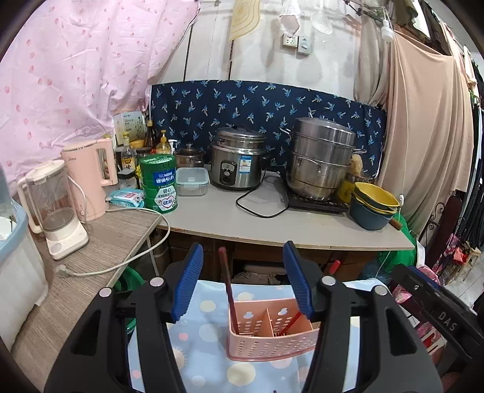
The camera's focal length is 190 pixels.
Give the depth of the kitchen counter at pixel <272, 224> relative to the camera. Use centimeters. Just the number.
63.4
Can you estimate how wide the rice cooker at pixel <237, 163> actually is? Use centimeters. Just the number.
25.7
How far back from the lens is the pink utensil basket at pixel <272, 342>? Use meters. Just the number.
0.201
